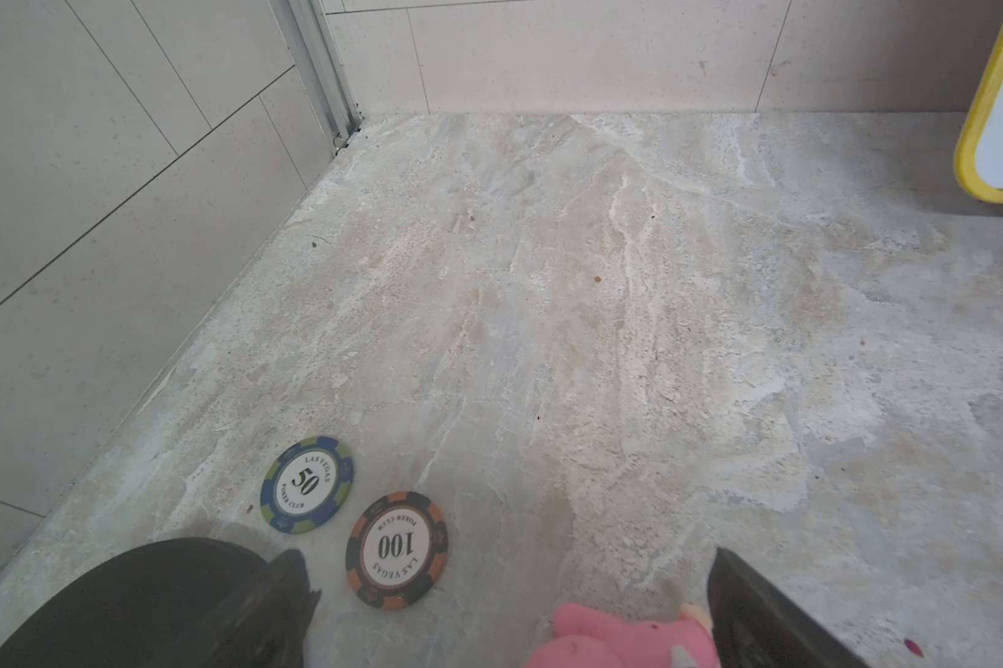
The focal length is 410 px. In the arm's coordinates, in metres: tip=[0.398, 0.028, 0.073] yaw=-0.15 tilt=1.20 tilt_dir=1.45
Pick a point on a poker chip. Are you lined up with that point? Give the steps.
Poker chip: at (396, 551)
Where the gripper would land if lowered straight down: (527, 615)
Gap right in the picture ~ -0.049 m
Gap up in the picture ~ 0.020 m
Picture right, in the arm's axes = (cos(yaw), sin(yaw)) = (cos(-0.15), sin(-0.15)) = (0.989, -0.149)
Picture up, in the arm's axes = (-sin(yaw), cos(yaw)) = (0.149, 0.989)
Move = gap right * picture right + gap up * picture up = -0.049 * (0.989, -0.149) + 0.020 * (0.149, 0.989) = (-0.045, 0.027) m
Goal = tip + move = (0.398, 0.028) + (-0.045, 0.027) = (0.353, 0.055) m
Length of the move = sqrt((-0.045)**2 + 0.027**2) = 0.052 m
Lined up (within 0.02 m)? 0.052 >= 0.02, so no
